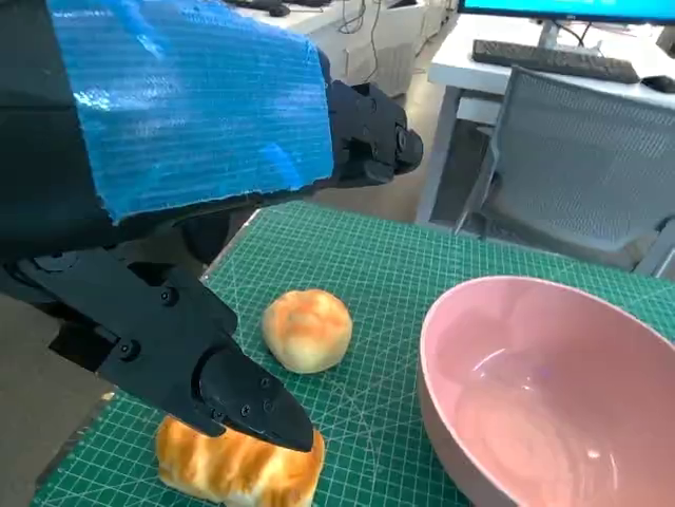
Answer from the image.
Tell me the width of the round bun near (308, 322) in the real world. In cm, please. About 7.5 cm
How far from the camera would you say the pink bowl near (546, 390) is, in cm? About 34.7 cm
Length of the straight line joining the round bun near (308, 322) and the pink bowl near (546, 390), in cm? About 20.9 cm
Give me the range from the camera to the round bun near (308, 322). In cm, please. About 33.9 cm
